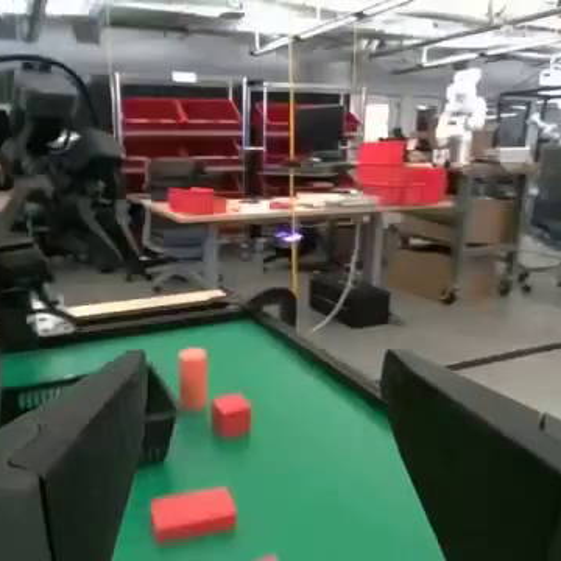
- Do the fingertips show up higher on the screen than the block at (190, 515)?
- Yes
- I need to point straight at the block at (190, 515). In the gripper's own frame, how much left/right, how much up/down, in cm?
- 2.8 centimetres to the left, then 22.5 centimetres down
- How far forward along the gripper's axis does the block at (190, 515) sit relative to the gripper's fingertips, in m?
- About 0.182 metres
